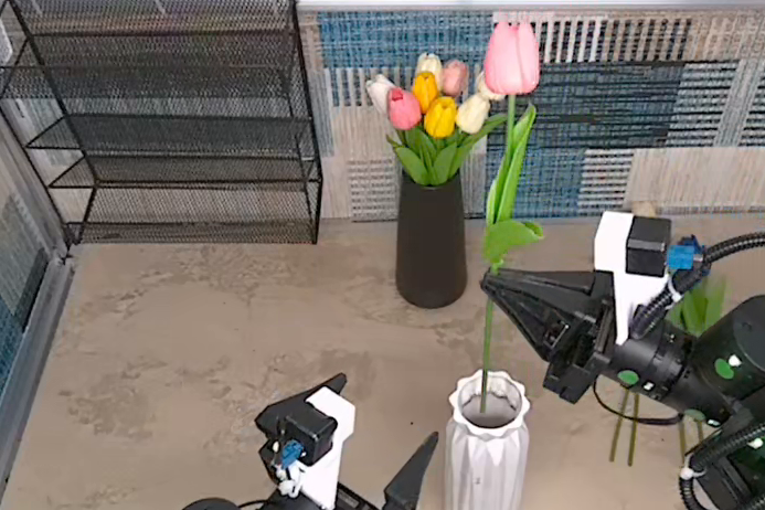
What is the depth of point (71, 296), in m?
1.165
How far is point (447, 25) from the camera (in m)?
1.039
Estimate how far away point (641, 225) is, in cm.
56.2
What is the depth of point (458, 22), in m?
1.037
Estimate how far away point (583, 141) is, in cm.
118.2
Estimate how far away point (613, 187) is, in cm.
125.1
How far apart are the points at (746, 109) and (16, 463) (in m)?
1.046
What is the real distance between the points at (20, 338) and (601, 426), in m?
0.794
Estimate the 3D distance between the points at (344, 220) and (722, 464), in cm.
79.3
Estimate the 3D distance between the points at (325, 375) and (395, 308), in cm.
14.2
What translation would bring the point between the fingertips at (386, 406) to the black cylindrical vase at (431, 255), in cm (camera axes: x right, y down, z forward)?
3.7, -15.2, 42.1
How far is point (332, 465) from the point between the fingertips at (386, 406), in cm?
11.5
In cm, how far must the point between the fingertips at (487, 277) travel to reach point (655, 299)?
12.8
